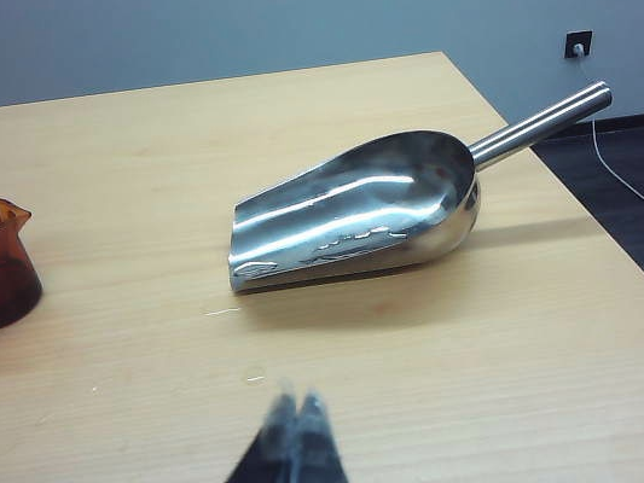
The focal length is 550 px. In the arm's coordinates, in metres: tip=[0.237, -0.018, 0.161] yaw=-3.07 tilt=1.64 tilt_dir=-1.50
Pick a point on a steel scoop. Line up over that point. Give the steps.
Steel scoop: at (363, 205)
Spot straight below the gripper: below the picture
Gap right in the picture ~ 0.001 m
Gap up in the picture ~ 0.256 m
Picture right, in the arm's axes = (cos(yaw), sin(yaw)) = (cos(-3.07), sin(-3.07)) = (-0.997, -0.072)
Picture up, in the arm's axes = (-sin(yaw), cos(yaw)) = (0.072, -0.997)
Move = gap right * picture right + gap up * picture up = 0.001 * (-0.997, -0.072) + 0.256 * (0.072, -0.997) = (0.017, -0.255) m
Goal = tip + move = (0.237, -0.018) + (0.017, -0.255) = (0.254, -0.273) m
Distance to move = sqrt(0.017**2 + (-0.255)**2) = 0.256 m
Already lined up (within 0.02 m)? 0.256 >= 0.02, so no
